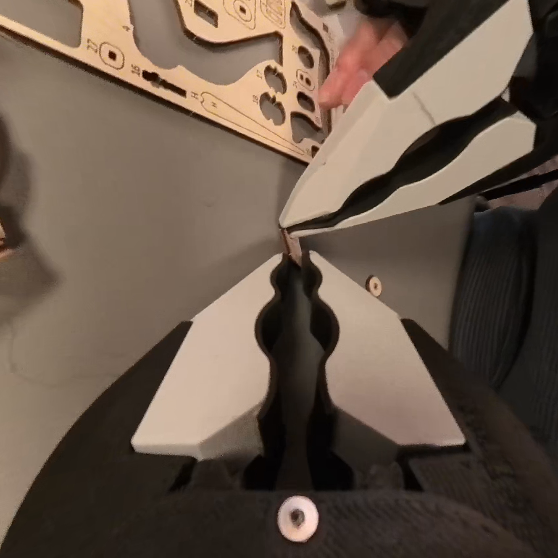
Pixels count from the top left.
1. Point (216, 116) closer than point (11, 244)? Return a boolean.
False
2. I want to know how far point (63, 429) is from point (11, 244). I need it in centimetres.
Approximately 5.3 cm
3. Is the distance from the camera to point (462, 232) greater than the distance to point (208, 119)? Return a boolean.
True
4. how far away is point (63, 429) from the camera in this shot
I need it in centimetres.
Approximately 9.9 cm
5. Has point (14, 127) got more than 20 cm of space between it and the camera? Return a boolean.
False
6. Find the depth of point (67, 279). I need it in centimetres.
Approximately 10.5 cm
